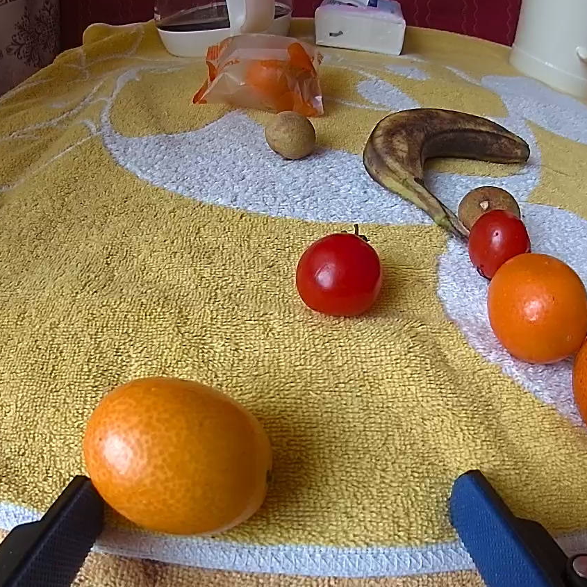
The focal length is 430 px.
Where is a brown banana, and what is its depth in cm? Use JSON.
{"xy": [409, 137], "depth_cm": 18.6}
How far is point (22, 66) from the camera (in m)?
0.542
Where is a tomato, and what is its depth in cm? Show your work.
Location: (340, 266)
Edge pixels: (297, 288), (380, 264)
Apparent size = sqrt((380 - 297)^2 + (288 - 264)^2) = 86 px
Real size: about 2.9 cm
Distance = focal length * real size / apparent size = 430 * 2.9 / 86 = 14.5 cm
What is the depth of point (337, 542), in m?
0.101
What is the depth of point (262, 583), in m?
0.097
